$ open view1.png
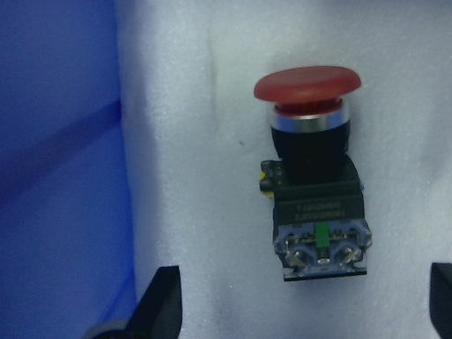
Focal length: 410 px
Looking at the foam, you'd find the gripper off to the left in this shot.
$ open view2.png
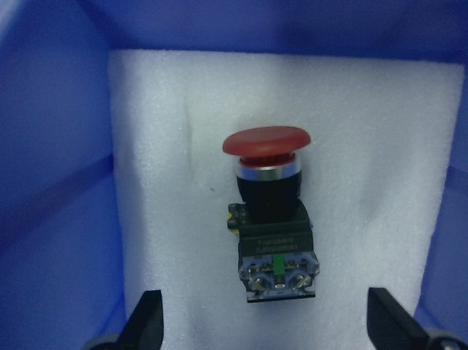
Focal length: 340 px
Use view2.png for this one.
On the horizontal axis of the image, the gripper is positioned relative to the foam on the left.
